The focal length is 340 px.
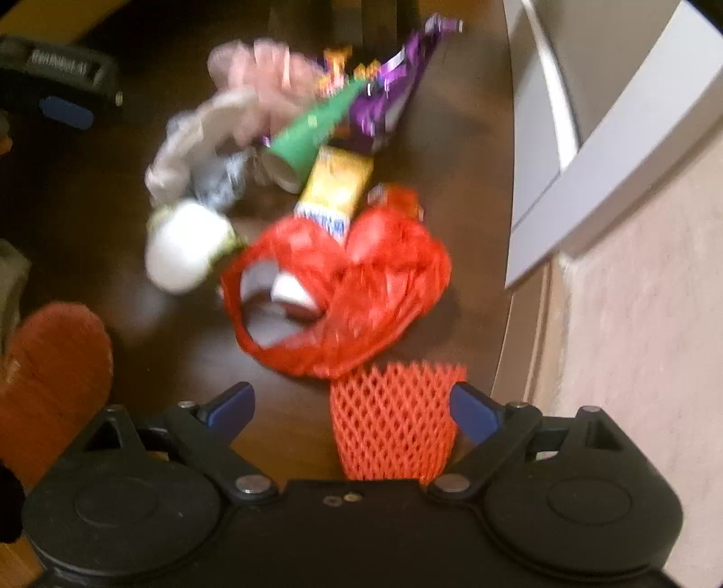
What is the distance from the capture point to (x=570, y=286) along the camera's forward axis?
19.7 centimetres

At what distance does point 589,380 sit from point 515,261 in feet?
0.47

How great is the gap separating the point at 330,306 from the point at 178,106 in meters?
0.35

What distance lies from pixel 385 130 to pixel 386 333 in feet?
0.49

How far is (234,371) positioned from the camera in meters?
0.24

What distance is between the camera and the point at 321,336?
0.20 meters

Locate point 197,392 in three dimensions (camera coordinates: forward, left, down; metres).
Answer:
(0.235, 0.126, 0.066)

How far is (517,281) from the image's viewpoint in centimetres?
25.8

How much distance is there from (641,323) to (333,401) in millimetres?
201

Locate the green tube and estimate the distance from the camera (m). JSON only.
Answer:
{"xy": [312, 131], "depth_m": 0.255}

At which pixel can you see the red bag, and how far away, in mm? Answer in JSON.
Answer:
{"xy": [353, 290], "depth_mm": 213}

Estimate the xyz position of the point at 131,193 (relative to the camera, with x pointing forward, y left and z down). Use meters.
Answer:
(0.282, 0.240, -0.121)

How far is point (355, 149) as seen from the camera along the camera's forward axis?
25.2 cm

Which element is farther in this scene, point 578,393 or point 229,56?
point 229,56

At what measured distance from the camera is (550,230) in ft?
0.69

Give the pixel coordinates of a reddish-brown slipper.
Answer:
(54, 376)

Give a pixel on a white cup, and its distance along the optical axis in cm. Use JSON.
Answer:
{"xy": [292, 290], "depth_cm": 21.9}

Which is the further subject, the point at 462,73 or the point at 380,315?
the point at 462,73

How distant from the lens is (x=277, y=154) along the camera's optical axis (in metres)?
0.25

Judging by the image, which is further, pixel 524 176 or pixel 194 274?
pixel 524 176

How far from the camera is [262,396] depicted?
0.783ft

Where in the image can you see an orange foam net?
(393, 425)
